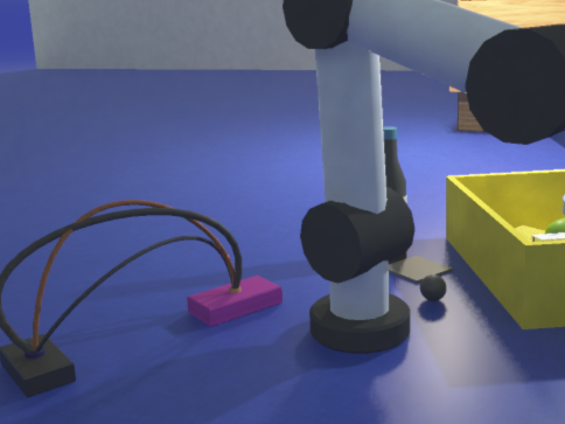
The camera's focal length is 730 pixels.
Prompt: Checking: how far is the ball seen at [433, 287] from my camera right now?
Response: 1069 mm

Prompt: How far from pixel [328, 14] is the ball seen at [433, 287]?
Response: 445 mm

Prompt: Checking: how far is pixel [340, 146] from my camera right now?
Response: 903 mm

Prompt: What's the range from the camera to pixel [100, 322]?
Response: 1077 mm

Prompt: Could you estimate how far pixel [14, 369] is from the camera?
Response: 905 mm

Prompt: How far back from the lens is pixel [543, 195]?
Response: 1343 mm

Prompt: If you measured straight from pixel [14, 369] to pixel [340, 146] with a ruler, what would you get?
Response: 483 mm

